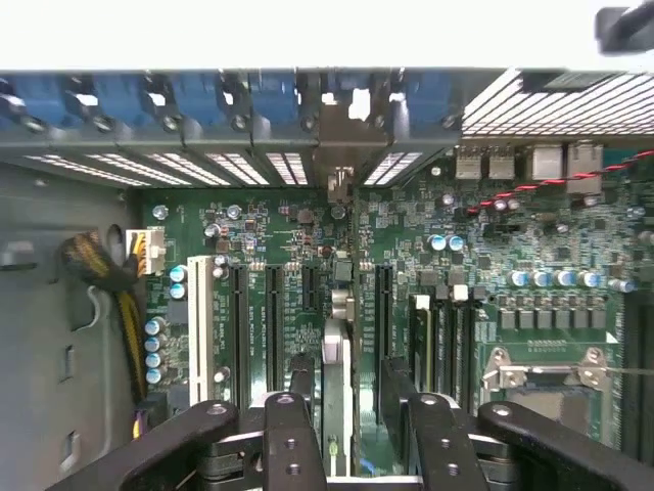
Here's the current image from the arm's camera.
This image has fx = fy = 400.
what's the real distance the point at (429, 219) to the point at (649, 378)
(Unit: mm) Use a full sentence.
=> From the point at (429, 219) to the point at (649, 378) it is 158 millimeters.
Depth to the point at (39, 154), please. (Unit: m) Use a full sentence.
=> The distance from the camera to the point at (39, 154) is 0.129 meters.
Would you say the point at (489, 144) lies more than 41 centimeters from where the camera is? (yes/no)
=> No.
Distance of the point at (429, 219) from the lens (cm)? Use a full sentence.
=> Relative to the camera, the point at (429, 219) sits at a depth of 22.8 centimeters.
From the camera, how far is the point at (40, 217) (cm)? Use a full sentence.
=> Seen from the camera, the point at (40, 217) lies at a depth of 15.5 centimeters.
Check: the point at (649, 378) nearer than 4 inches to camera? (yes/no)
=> No.
